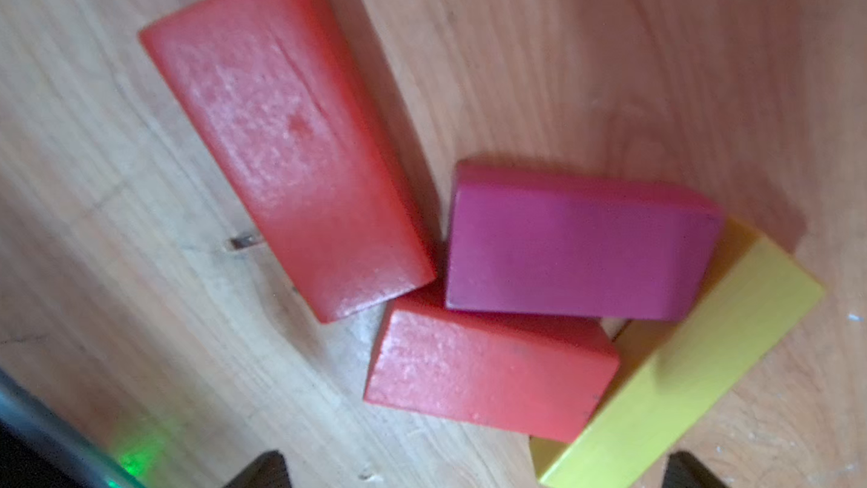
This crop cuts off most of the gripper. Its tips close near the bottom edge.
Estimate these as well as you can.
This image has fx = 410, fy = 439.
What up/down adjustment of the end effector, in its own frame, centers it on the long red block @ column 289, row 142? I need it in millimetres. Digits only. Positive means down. -69
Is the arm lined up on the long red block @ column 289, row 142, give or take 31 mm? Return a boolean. False
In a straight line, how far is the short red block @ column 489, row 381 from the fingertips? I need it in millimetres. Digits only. 19
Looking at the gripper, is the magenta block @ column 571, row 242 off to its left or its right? right
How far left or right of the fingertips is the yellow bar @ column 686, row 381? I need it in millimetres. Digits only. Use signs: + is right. +58
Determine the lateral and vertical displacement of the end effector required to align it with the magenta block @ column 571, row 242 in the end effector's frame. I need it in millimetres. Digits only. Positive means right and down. (+22, -47)
